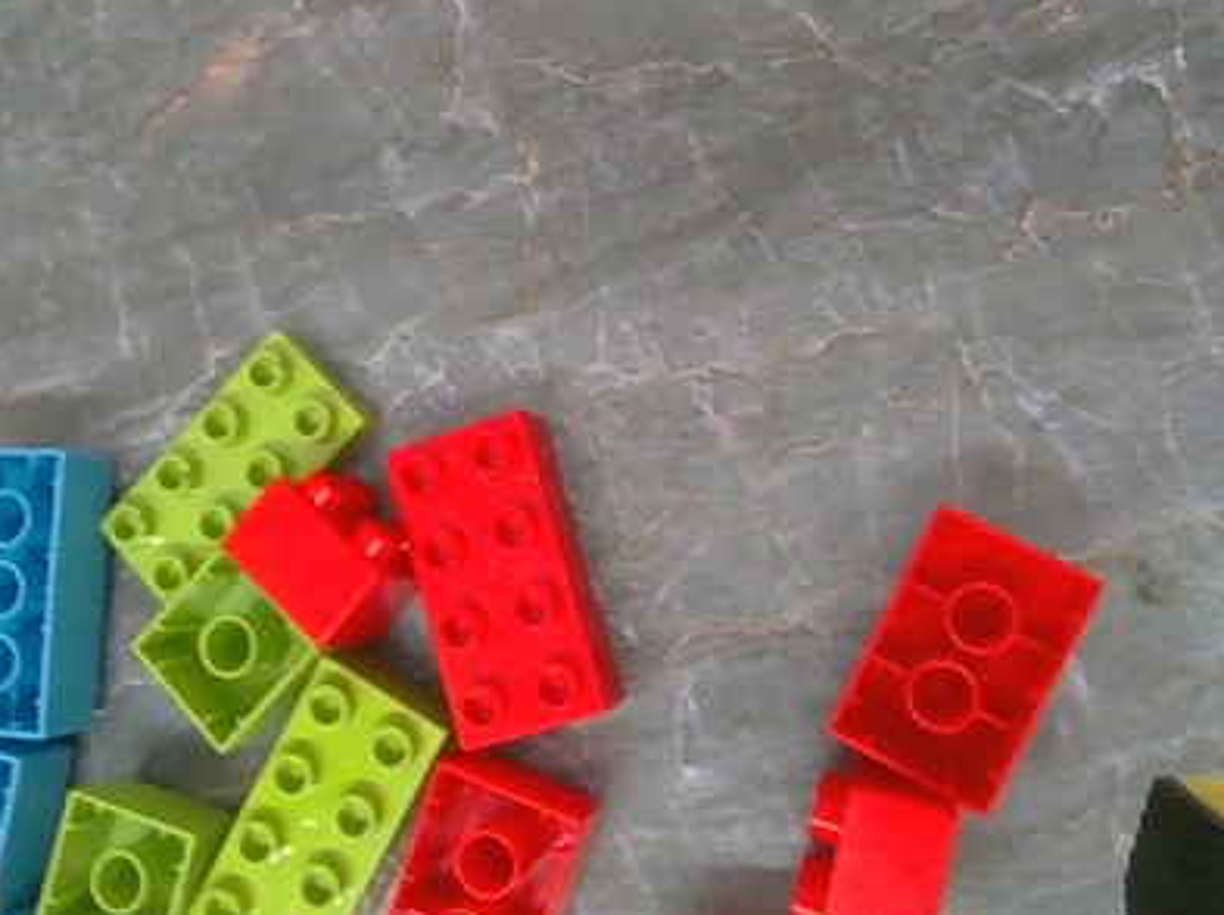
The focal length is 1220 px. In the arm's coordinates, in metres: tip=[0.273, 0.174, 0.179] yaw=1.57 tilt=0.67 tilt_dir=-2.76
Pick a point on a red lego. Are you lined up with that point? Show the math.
Red lego: pixel (979, 633)
Spot straight below the gripper: (784, 668)
Gap right in the image ≈ 0.038 m
Gap up in the image ≈ 0.008 m
Image right, in the arm's axes = (cos(yaw), sin(yaw)) = (cos(1.57), sin(1.57)) = (0.001, 1.000)
Image up, in the arm's axes = (-sin(yaw), cos(yaw)) = (-1.000, 0.001)
Move = gap right × image right + gap up × image up = 0.038 × (0.001, 1.000) + 0.008 × (-1.000, 0.001) = (-0.008, 0.038) m
New position = tip + move = (0.273, 0.174) + (-0.008, 0.038) = (0.265, 0.212) m
Distance to move = √((-0.008)² + 0.038²) = 0.039 m
Lined up (within 0.02 m)? 0.039 ≥ 0.02, so no
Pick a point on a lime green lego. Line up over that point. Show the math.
Lime green lego: pixel (322, 820)
Spot straight below the gripper: (784, 668)
Gap right in the image ≈ -0.093 m
Gap up in the image ≈ -0.031 m
Image right, in the arm's axes = (cos(yaw), sin(yaw)) = (cos(1.57), sin(1.57)) = (0.001, 1.000)
Image up, in the arm's axes = (-sin(yaw), cos(yaw)) = (-1.000, 0.001)
Move = gap right × image right + gap up × image up = -0.093 × (0.001, 1.000) + (-0.031) × (-1.000, 0.001) = (0.031, -0.093) m
New position = tip + move = (0.273, 0.174) + (0.031, -0.093) = (0.304, 0.081) m
Distance to move = √(0.031² + (-0.093)²) = 0.098 m
Lined up before the move (within 0.02 m)? 0.098 ≥ 0.02, so no
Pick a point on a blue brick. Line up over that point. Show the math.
Blue brick: pixel (23, 574)
Spot straight below the gripper: (784, 668)
Gap right in the image ≈ -0.166 m
Gap up in the image ≈ 0.019 m
Image right, in the arm's axes = (cos(yaw), sin(yaw)) = (cos(1.57), sin(1.57)) = (0.001, 1.000)
Image up, in the arm's axes = (-sin(yaw), cos(yaw)) = (-1.000, 0.001)
Move = gap right × image right + gap up × image up = -0.166 × (0.001, 1.000) + 0.019 × (-1.000, 0.001) = (-0.019, -0.166) m
New position = tip + move = (0.273, 0.174) + (-0.019, -0.166) = (0.254, 0.008) m
Distance to move = √((-0.019)² + (-0.166)²) = 0.167 m
Lined up before the move (within 0.02 m)? 0.167 ≥ 0.02, so no
